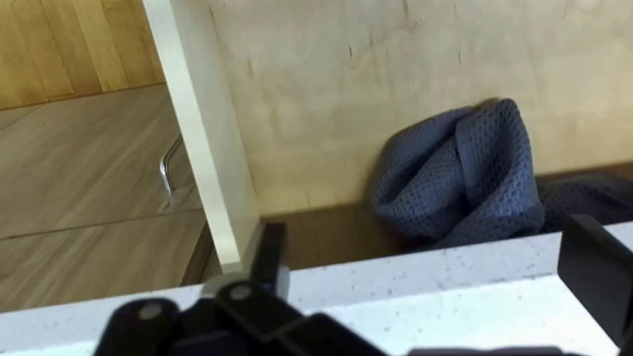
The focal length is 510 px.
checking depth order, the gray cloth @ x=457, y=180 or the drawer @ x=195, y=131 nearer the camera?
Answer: the drawer
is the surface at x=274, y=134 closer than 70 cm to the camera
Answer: yes
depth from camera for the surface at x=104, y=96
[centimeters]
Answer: 95.3 cm
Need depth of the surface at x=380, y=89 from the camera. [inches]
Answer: 14.1 in
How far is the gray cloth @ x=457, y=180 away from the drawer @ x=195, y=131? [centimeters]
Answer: 17.6 cm
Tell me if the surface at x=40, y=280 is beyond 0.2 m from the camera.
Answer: yes
